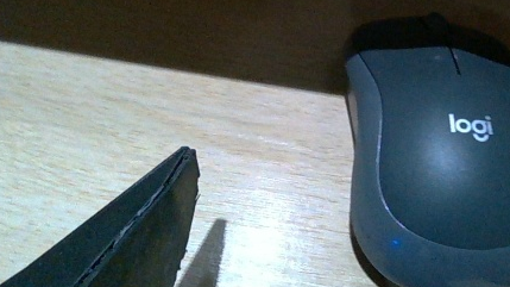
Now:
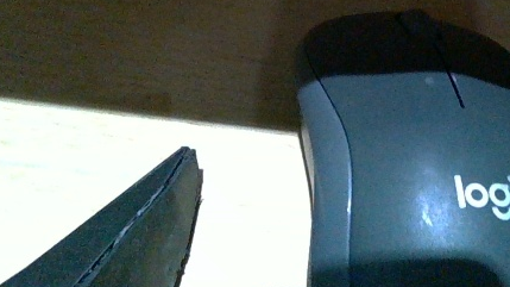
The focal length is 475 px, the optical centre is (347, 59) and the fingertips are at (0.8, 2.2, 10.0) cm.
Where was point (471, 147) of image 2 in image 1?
[462, 97]
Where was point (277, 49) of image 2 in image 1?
[330, 39]
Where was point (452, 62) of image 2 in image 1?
[453, 42]
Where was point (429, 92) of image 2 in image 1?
[435, 67]
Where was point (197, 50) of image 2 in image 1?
[273, 38]
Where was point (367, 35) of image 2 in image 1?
[398, 28]
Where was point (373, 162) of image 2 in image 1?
[396, 103]
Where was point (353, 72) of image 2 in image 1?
[383, 48]
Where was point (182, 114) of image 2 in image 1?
[262, 82]
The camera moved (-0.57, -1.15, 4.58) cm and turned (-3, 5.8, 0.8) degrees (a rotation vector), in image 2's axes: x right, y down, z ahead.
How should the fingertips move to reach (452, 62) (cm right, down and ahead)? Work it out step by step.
Match in image 1: (453, 42)
Lens distortion: small
Corrected for the turn = (453, 42) rotated by (3, -5.8, -0.8) degrees = (403, 16)
Shift in x = 403 - 452 = -49 px
Pixels from centre = 403 - 347 = 56 px
Depth = (focal length * move right - pixels from centre * move ahead) / shift = (475 * (-0.57) - 56 * 4.58) / (-49) = (-270.75 - 256.48) / (-49) = -527.23 / (-49) = 10.8 cm
Right of the camera = (x - centre x) * depth / focal length = (452 - 347) * 10.8 / 475 = 2.4 cm
Down from the camera = (y - centre y) * depth / focal length = (62 - 59) * 10.8 / 475 = 0.1 cm
From the fingertips = (right, down, depth) - fingertips = (2.4, 0.1, 10.8) - (0.8, 2.2, 10.0) = (1.6, -2.1, 0.8) cm
Would the fingertips close on that exact spot? no
